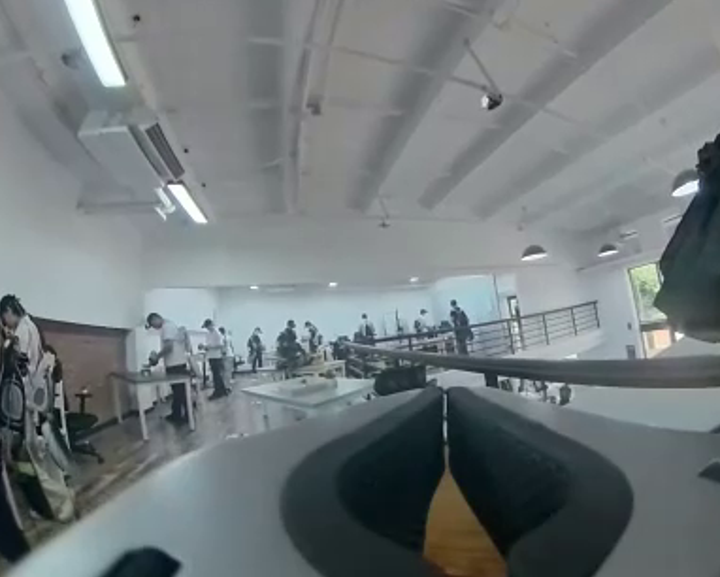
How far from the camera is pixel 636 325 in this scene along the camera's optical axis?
410.8 cm

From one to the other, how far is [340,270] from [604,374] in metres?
4.202

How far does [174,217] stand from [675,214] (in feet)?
29.135

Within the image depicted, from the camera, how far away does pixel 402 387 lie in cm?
121.2

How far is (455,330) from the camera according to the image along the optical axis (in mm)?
4934

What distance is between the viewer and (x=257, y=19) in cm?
151.7

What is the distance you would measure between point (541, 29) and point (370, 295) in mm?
4383

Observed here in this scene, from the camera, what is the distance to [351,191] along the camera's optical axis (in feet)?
14.200

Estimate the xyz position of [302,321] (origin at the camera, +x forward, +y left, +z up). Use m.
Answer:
(4.982, 0.977, -0.561)

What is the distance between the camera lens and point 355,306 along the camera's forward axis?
4.996m

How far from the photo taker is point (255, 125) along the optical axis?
2.664m

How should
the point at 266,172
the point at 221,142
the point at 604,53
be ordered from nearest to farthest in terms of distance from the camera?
the point at 604,53
the point at 221,142
the point at 266,172

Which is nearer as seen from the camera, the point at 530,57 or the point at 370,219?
the point at 530,57

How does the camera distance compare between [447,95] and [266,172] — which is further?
[266,172]

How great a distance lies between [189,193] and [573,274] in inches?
258.81

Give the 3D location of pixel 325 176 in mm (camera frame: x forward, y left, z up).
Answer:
(3897, 537, 1558)

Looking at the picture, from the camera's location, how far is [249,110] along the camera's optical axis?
243.8cm

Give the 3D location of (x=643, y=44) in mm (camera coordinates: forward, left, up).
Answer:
(1157, -2439, 2235)

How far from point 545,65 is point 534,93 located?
418 mm

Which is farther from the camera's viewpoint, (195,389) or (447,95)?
(195,389)

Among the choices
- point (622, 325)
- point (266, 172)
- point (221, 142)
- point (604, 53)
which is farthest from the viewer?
point (622, 325)

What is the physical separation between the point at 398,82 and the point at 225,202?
307.7 cm

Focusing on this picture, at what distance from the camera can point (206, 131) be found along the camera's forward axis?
2.637 m
